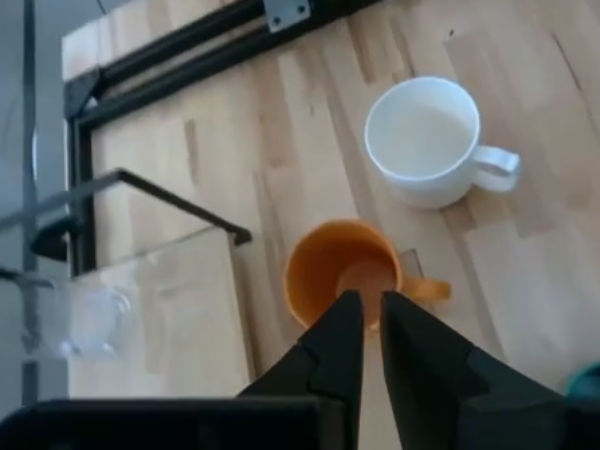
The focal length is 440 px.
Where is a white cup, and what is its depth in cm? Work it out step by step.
Location: (430, 156)
Edge pixels: (388, 90), (467, 188)
Apparent span = sqrt((467 - 388)^2 + (188 - 90)^2) = 126 px
True span: about 10.1 cm
Distance = focal length * true span / apparent span = 440 * 10.1 / 126 = 35.3 cm
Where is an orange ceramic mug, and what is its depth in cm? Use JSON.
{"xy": [344, 259], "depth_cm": 37.7}
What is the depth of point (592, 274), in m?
0.34
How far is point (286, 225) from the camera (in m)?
0.44
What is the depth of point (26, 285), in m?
0.40
